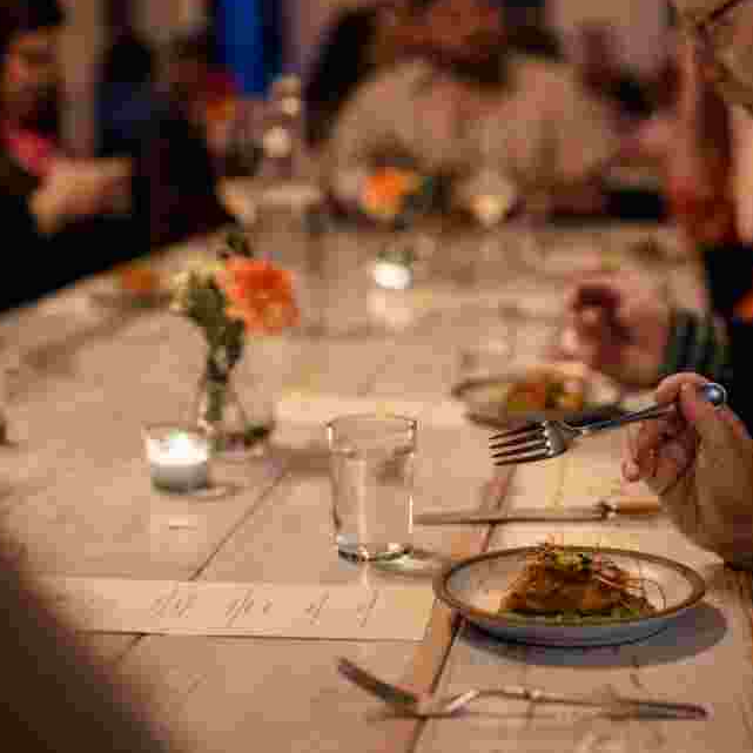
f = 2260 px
the flower bouquet at pixel [227, 330] grasp width (feet): 0.3
length of the knife with wooden handle at pixel [546, 513] (feet): 0.6
bigger one among the paper menu card at pixel [242, 610] and the flower bouquet at pixel [227, 330]: paper menu card
the silver fork at pixel [525, 694] max extent (feet): 0.7
farther one between the paper menu card at pixel [242, 610] and the flower bouquet at pixel [227, 330]: flower bouquet
true length of the ceramic plate at pixel [503, 569] (feet): 0.6
